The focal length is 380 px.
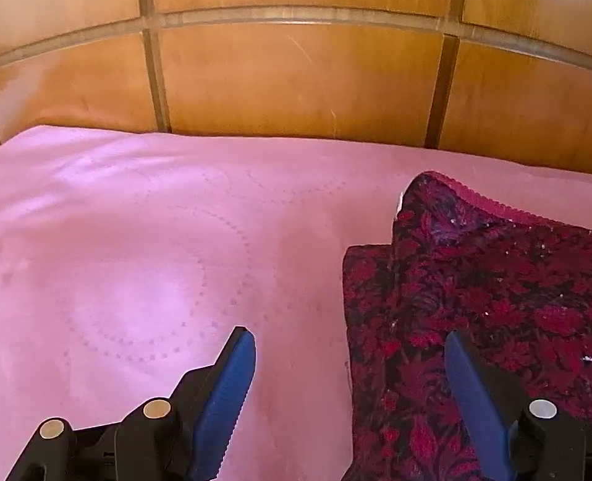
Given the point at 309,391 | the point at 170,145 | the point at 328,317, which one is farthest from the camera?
the point at 170,145

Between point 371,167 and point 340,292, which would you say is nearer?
point 340,292

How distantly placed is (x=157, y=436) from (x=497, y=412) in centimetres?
7.3

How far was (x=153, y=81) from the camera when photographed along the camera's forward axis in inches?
18.11

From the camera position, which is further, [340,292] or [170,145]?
[170,145]

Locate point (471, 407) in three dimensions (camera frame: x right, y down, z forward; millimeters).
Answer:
(44, 43, 83)

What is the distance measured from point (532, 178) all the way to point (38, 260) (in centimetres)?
52.3

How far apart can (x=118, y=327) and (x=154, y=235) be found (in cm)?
9.3

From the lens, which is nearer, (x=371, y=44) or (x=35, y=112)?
(x=371, y=44)

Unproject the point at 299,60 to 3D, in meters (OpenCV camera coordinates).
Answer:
(-0.001, -0.218, 0.429)

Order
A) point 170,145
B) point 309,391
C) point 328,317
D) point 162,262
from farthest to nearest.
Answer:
point 170,145 → point 162,262 → point 328,317 → point 309,391

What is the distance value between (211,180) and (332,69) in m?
0.206

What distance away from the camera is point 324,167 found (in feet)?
1.269

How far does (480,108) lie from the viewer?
43.5cm

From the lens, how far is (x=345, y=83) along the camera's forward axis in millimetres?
442

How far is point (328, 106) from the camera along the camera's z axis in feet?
1.529

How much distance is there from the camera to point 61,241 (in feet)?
0.964

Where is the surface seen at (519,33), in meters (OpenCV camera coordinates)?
(0.265, -0.258, 0.358)

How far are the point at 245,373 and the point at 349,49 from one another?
16.20 inches

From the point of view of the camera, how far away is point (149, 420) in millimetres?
72

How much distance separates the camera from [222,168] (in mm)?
382

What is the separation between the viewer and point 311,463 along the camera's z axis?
0.165 metres

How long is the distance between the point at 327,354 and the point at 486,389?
0.143 meters
